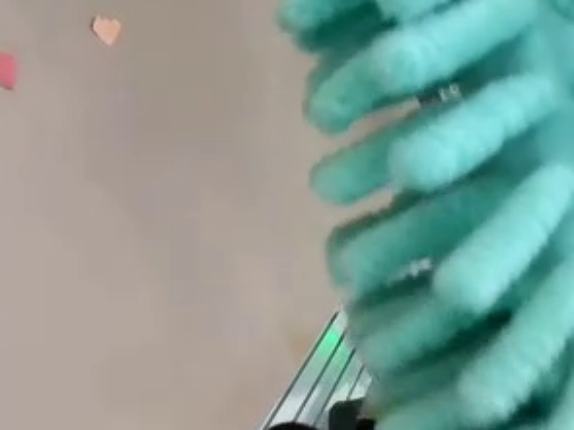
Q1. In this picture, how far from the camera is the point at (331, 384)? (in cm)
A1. It's roughly 66.1 cm from the lens.

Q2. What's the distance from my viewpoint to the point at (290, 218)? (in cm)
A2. 68.6 cm.

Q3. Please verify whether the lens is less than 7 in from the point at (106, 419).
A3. Nope

